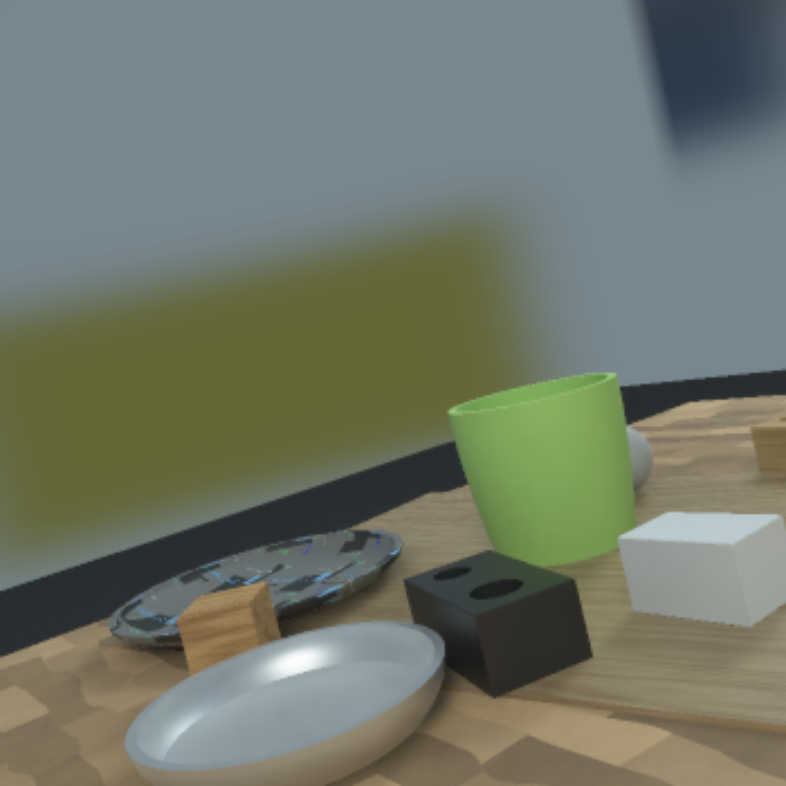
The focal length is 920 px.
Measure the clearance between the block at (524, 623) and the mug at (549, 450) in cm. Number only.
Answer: 6.1
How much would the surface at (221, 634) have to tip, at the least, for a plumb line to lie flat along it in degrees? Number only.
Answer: 0
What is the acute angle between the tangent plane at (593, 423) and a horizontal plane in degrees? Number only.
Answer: 87
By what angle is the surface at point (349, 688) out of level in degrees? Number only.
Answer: 0
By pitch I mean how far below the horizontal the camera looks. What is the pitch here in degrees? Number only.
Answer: 4
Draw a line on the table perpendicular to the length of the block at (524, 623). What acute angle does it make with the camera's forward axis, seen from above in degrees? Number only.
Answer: 71
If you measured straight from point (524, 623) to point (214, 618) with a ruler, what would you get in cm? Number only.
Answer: 15.6
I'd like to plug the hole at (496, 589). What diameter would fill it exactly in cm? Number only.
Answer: 2.2
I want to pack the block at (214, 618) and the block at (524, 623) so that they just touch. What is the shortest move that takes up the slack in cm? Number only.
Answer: 7.2
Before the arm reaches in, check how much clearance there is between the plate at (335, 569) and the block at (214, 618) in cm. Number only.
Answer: 0.6
